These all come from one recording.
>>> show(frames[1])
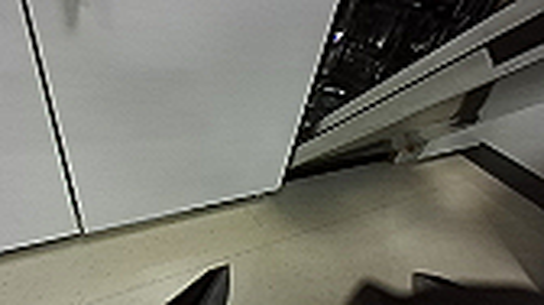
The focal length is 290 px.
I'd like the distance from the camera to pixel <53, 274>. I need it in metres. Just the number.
0.62

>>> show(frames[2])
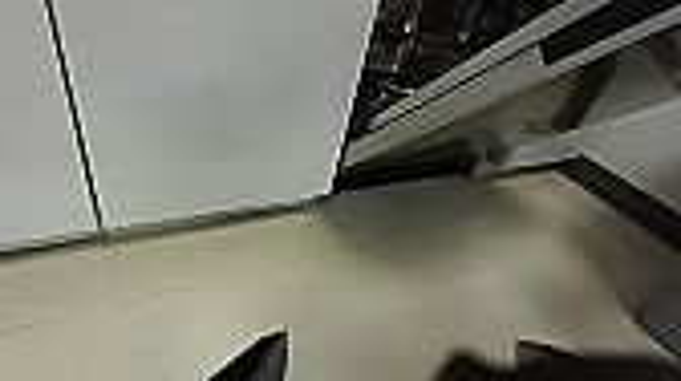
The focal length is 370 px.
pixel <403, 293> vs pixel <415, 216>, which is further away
pixel <415, 216>

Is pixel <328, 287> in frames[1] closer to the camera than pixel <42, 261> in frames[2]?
No.

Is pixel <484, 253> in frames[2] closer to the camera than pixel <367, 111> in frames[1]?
No.

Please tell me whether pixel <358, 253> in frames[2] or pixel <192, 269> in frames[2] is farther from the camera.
pixel <358, 253> in frames[2]

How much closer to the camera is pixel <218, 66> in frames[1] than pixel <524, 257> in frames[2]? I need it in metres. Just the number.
0.52

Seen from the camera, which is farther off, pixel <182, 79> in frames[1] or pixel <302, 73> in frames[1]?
pixel <302, 73> in frames[1]

